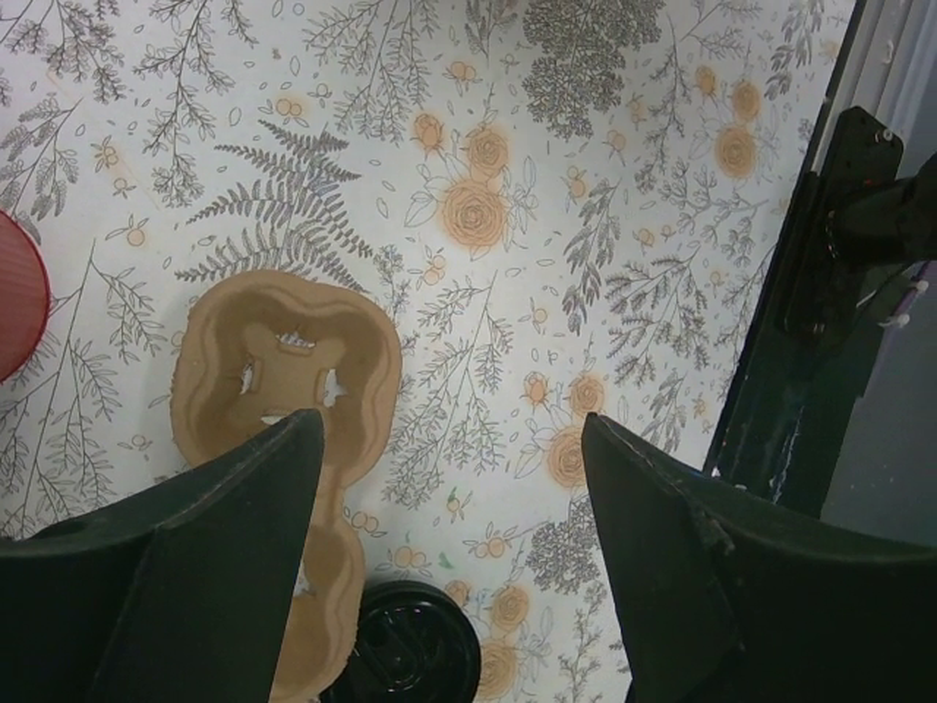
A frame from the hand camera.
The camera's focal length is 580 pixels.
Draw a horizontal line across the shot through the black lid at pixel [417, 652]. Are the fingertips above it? Yes.
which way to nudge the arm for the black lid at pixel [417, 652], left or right The answer is left.
